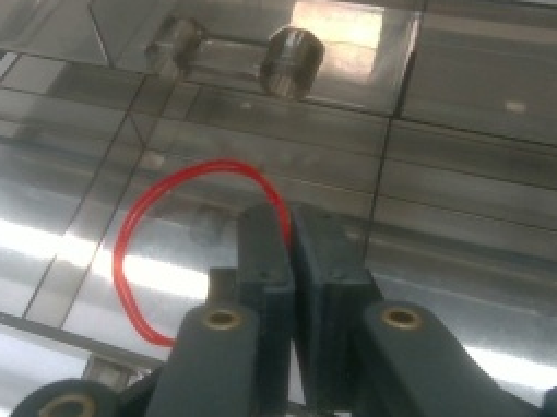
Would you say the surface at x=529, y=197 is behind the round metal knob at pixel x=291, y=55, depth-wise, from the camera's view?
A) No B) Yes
B) Yes
